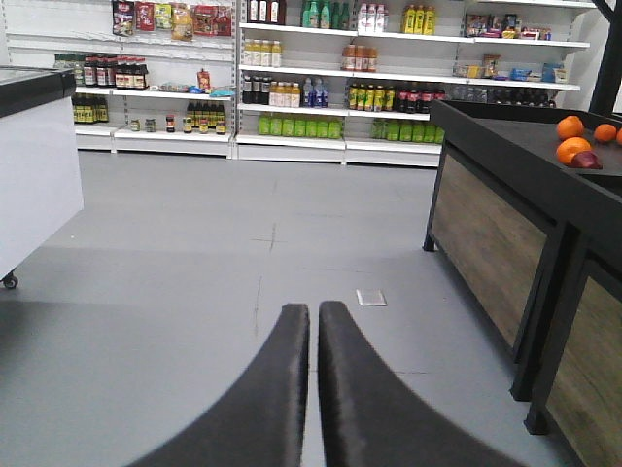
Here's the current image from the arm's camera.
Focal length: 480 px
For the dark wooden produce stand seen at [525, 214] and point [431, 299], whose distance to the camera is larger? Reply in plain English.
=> Point [431, 299], I'd say.
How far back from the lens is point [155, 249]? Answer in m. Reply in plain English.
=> It's about 2.33m away.
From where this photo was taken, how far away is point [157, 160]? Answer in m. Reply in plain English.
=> Roughly 3.77m from the viewpoint.
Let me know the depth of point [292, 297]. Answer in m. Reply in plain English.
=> Depth: 2.00m.
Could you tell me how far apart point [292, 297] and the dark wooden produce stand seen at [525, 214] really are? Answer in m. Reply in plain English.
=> approx 0.96m
